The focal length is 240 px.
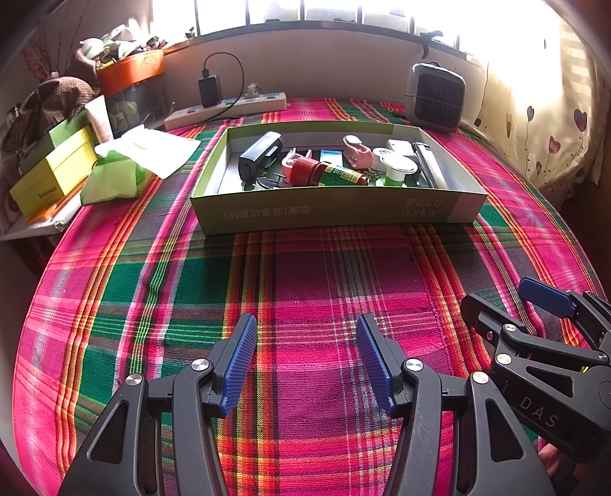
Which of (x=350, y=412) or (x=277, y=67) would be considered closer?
(x=350, y=412)

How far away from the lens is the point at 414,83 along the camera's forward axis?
12.11 inches

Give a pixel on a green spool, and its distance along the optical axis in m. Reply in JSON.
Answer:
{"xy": [395, 172], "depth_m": 0.180}

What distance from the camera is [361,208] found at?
16.2 centimetres

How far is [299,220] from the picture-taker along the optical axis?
0.546 feet

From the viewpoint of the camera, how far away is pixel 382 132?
251 mm

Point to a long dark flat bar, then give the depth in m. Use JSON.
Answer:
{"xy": [430, 164], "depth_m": 0.203}

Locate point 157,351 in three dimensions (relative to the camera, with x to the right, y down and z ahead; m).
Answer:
(-0.088, 0.056, 0.113)

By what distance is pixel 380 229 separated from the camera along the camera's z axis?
174mm

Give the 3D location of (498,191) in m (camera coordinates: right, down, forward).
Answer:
(0.263, -0.092, 0.230)

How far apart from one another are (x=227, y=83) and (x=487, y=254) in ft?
2.187

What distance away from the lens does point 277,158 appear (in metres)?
0.244

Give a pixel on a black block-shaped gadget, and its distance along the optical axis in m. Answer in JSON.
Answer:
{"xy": [260, 155], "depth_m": 0.201}

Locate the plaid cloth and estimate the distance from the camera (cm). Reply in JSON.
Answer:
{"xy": [306, 275], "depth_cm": 14.9}

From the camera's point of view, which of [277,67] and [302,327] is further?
[277,67]

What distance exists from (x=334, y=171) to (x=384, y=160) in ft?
0.177

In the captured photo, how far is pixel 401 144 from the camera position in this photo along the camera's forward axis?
9.19 inches

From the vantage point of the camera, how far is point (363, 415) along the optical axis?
3.73 inches

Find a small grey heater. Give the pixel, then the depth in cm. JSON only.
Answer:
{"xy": [435, 97], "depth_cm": 30.9}

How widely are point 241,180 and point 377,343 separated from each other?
0.627ft

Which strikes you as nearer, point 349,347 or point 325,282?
point 349,347

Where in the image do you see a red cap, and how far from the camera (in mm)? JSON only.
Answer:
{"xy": [304, 171], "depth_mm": 170}

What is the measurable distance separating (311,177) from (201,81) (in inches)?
15.65
